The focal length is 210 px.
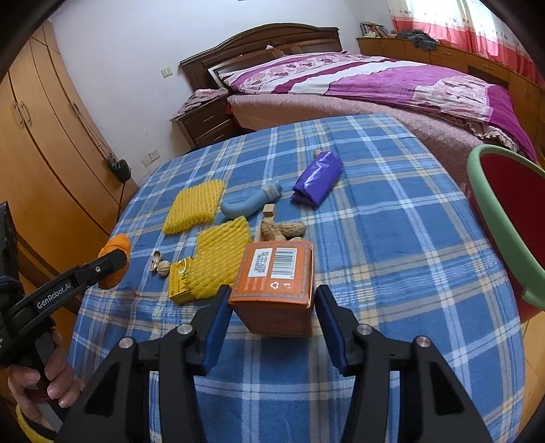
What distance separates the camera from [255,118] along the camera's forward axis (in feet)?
4.182

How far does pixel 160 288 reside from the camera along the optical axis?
8.03 inches

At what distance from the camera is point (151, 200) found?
355 millimetres

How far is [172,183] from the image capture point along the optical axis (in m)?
0.364

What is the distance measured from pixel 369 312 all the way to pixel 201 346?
11.5cm

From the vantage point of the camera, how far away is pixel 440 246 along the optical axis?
0.460ft

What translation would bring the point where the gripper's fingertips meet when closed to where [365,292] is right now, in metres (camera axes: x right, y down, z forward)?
(0.068, 0.005, 0.013)

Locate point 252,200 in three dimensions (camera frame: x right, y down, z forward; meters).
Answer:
(-0.022, -0.039, 0.224)

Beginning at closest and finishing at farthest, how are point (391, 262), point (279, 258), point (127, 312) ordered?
point (279, 258) → point (391, 262) → point (127, 312)

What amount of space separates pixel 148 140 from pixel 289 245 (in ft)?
6.605

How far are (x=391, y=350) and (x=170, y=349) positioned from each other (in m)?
0.085

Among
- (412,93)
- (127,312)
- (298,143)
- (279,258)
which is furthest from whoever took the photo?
(412,93)

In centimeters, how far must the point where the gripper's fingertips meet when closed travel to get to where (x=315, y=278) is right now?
4.7

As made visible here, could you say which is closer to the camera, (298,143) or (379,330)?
(379,330)

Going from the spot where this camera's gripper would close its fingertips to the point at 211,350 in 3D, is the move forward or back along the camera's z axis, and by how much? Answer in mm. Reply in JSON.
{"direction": "back", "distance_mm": 57}

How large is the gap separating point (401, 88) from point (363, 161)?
0.627 meters

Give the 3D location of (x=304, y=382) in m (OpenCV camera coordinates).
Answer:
(0.021, 0.097, 0.115)

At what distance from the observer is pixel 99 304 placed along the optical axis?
220mm

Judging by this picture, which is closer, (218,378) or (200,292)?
(218,378)

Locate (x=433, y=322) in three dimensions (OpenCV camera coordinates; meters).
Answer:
(0.115, 0.061, 0.108)

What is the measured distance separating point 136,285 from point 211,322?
0.201m

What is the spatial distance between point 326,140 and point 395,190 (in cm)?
15.6

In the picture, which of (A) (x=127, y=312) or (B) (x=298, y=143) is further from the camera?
(B) (x=298, y=143)

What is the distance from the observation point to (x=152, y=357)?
6.1 cm

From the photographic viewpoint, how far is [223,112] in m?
1.467

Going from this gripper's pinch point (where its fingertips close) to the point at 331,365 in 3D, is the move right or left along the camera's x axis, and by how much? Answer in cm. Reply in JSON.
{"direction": "right", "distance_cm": 3.8}

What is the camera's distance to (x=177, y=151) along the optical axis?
173.3 centimetres
